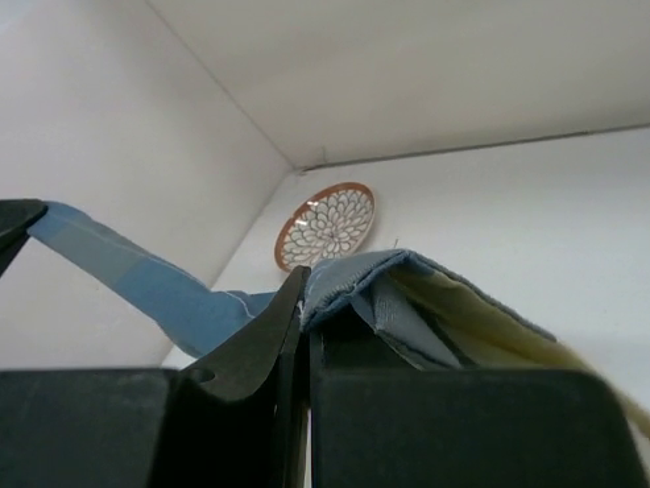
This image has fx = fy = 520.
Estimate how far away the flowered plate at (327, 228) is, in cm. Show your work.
Real span ~ 18.8 cm
Opposite edges: (276, 239), (374, 210)
Span in the image = sqrt((374 - 276)**2 + (239 - 210)**2) = 102 px
Depth = focal length * real span / span in the image = 520 * 18.8 / 102 = 95.8 cm
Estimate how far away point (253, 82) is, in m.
1.020
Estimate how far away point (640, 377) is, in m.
0.482
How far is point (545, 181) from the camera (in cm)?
72.2
